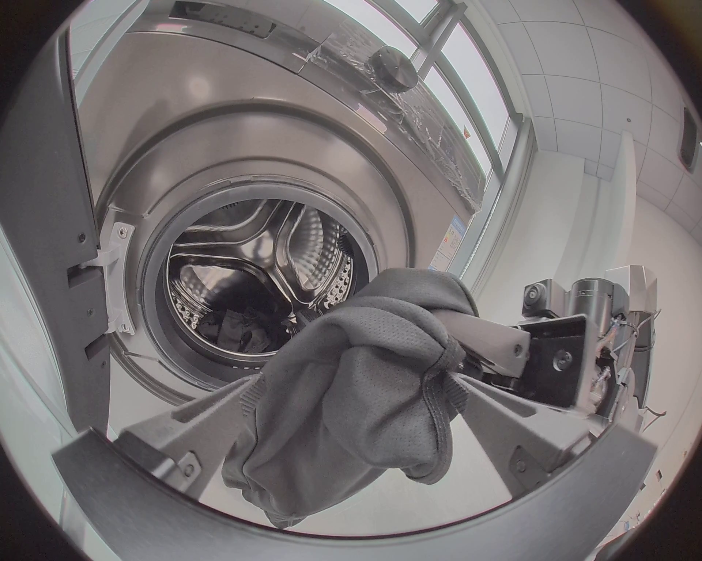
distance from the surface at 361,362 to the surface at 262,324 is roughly 426 mm
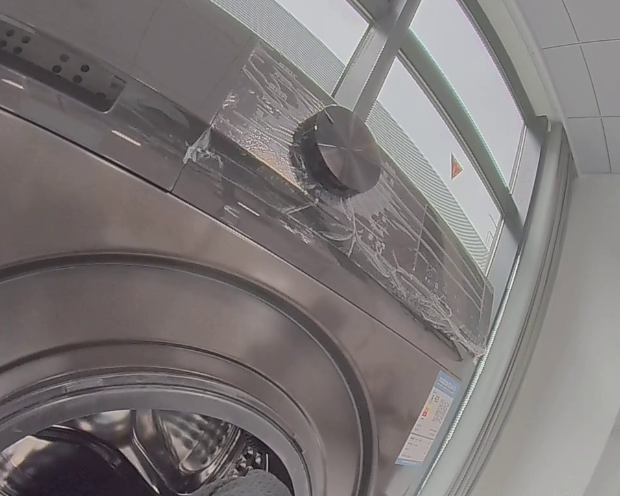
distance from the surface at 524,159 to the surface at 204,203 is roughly 2723 mm
